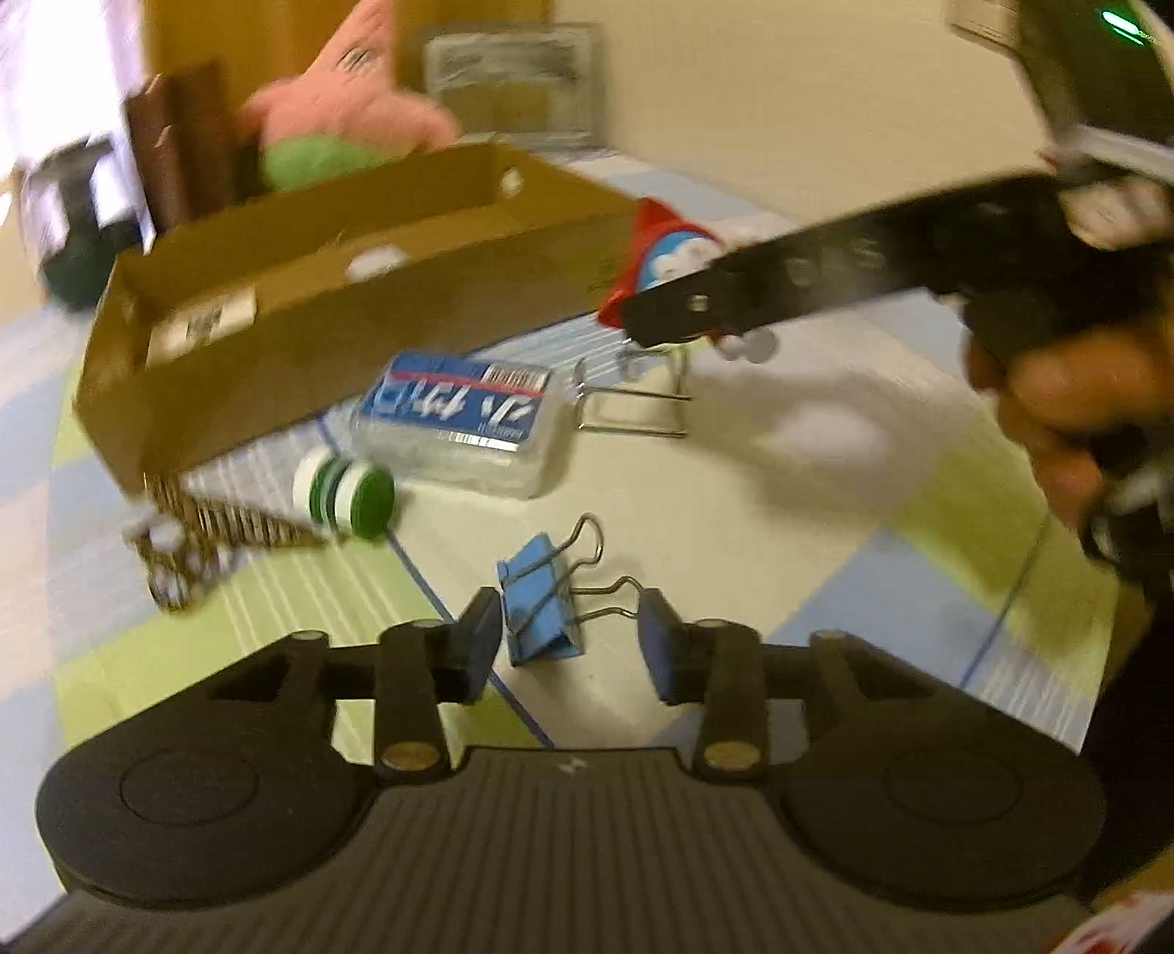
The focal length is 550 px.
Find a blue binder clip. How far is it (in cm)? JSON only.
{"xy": [540, 614], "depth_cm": 17.5}
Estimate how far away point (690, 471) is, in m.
0.242
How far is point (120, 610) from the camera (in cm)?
17.2
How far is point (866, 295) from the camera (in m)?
0.098
